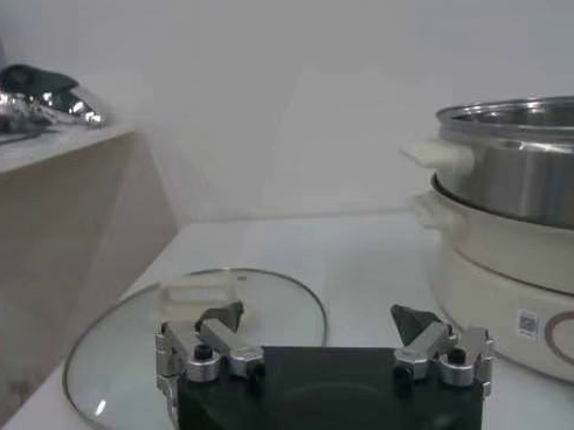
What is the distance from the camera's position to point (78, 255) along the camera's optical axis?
2.837ft

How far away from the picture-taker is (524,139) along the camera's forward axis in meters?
0.279

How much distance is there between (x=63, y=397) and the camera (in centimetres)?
38.6

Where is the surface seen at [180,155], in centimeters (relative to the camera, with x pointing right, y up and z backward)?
(-20.8, 11.5, -76.3)

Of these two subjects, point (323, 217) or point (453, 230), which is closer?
point (453, 230)

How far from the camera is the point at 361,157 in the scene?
0.730 m

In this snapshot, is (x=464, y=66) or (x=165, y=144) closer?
(x=464, y=66)

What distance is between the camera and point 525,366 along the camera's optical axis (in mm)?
350

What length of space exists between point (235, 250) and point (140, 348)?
0.797 ft

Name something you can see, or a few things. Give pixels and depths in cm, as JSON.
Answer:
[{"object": "cover", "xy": [122, 353], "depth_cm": 44.0}, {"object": "steamer", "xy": [560, 221], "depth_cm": 27.5}]

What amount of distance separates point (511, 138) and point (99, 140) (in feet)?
1.928

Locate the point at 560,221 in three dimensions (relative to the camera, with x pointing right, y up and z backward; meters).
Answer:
(0.204, -0.005, -0.275)

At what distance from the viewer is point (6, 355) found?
0.990m

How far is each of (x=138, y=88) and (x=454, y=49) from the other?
57.2 centimetres

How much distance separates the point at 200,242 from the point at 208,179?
0.142 metres

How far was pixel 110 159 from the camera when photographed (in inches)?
30.67

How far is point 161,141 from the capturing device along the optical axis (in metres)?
0.756
